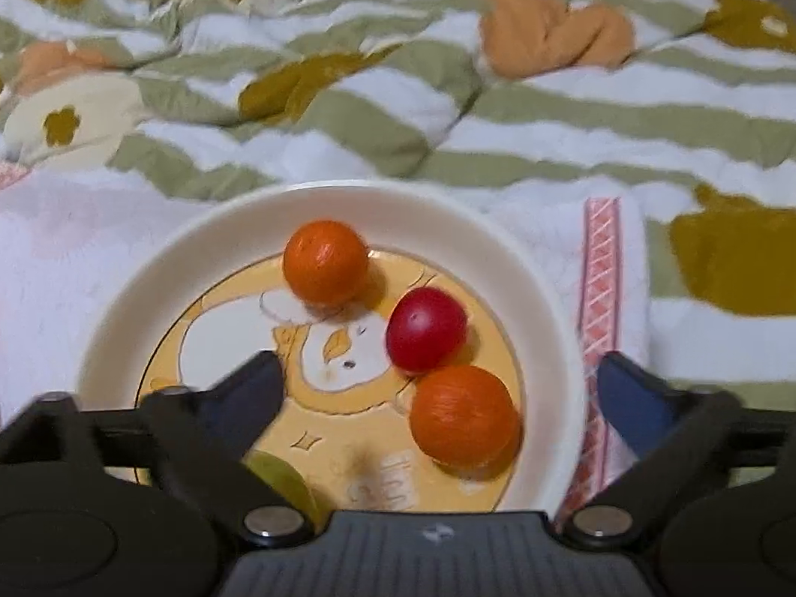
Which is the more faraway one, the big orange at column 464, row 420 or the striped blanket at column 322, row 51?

The striped blanket

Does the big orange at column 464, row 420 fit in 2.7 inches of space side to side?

Yep

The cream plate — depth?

9.6 inches

